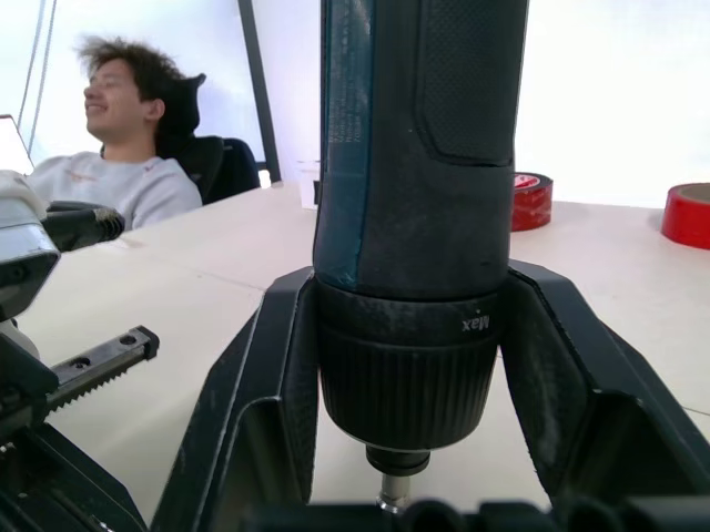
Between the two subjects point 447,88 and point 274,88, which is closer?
point 447,88

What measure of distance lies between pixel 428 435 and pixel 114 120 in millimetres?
1070

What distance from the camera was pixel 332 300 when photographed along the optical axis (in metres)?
0.08

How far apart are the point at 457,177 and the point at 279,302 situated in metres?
0.04

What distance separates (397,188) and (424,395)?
1.50 inches

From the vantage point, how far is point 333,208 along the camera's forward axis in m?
0.08

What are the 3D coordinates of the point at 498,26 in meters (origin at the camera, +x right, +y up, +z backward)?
(0.023, 0.039, -0.069)

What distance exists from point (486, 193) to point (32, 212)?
12.4cm

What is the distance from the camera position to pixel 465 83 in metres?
0.07

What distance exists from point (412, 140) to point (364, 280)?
0.082 ft

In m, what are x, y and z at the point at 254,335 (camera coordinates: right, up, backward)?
(-0.016, -0.011, -0.069)

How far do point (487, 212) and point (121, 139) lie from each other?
3.531ft

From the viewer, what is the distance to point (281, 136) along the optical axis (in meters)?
0.89

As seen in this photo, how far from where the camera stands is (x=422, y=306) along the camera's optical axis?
0.246 ft

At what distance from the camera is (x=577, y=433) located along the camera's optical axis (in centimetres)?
6.1

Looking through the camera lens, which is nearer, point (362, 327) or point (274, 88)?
point (362, 327)

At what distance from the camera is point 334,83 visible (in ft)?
0.24

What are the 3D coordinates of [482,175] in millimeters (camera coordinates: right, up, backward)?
(21, 15, -74)

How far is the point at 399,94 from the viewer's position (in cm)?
6.9

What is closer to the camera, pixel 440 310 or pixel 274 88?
pixel 440 310

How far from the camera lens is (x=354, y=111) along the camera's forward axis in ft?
0.24
